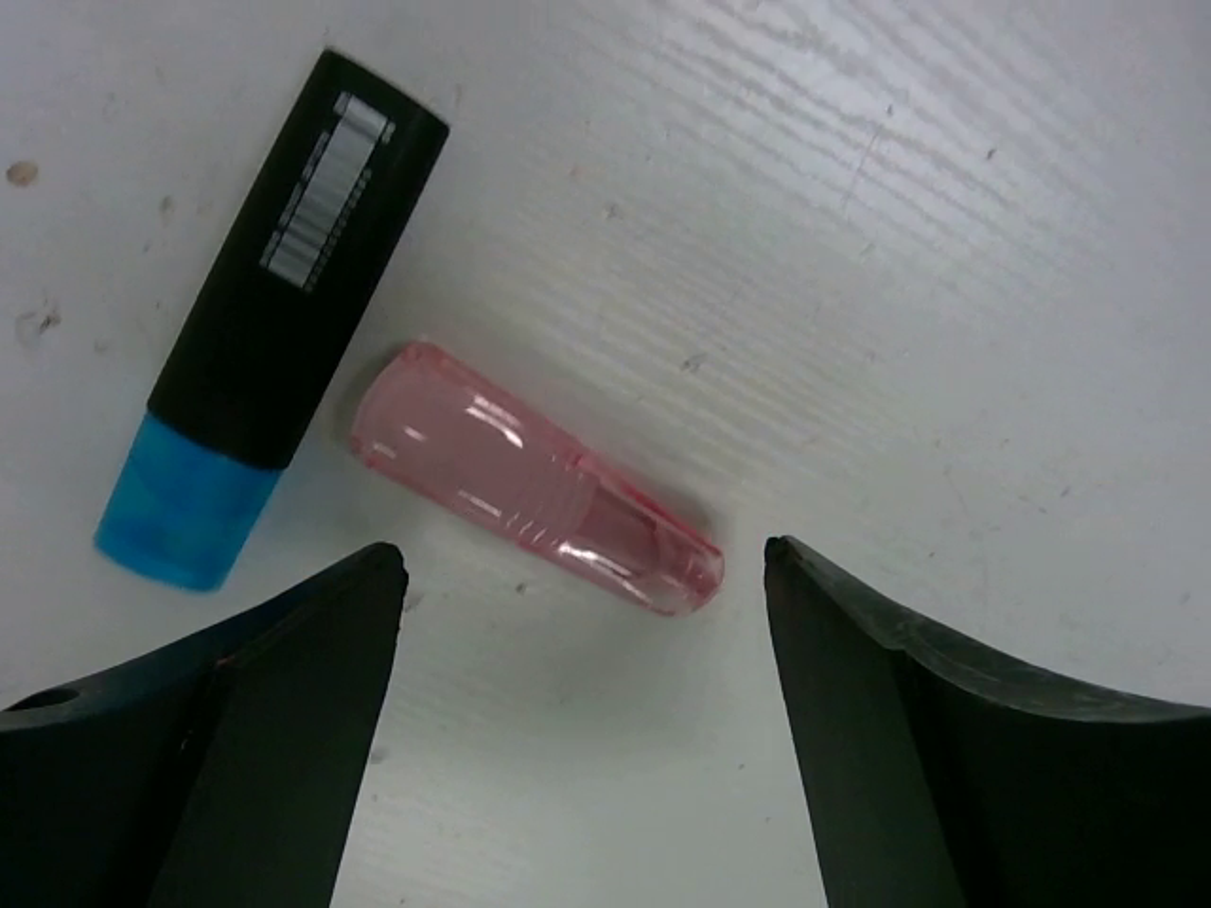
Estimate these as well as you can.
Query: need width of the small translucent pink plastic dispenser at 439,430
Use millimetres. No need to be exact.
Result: Probably around 25 millimetres.
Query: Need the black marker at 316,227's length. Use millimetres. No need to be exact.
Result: 103 millimetres, roughly.
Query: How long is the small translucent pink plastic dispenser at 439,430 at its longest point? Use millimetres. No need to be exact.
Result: 84 millimetres end to end.
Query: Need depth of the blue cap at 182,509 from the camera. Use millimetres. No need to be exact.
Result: It's 142 millimetres away.
